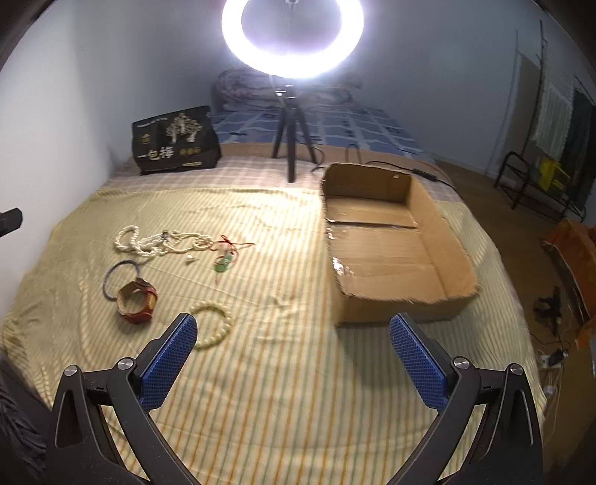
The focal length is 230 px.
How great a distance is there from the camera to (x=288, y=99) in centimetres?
39.2

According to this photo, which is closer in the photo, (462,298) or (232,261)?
(462,298)

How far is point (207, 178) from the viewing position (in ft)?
1.506

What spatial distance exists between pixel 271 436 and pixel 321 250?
23.6 centimetres

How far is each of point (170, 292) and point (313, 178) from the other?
35.0cm

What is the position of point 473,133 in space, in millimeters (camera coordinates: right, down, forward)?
(1492, -943, 1279)

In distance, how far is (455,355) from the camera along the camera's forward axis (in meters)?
0.194

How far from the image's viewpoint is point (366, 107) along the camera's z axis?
1302 millimetres

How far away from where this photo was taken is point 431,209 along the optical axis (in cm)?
30.4

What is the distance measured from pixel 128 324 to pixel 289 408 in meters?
0.214

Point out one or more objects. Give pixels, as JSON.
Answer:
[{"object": "bead bracelet", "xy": [212, 330]}, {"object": "tangled pearl necklaces", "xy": [159, 242]}]

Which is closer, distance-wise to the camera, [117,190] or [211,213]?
[211,213]

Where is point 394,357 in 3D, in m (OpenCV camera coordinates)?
(0.107, 0.115, 0.205)

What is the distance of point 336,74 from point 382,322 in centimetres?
113.5

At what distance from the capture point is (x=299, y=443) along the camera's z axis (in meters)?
0.148

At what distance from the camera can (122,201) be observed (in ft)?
1.309

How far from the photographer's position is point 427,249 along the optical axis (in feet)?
1.014

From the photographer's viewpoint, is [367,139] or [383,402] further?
[367,139]
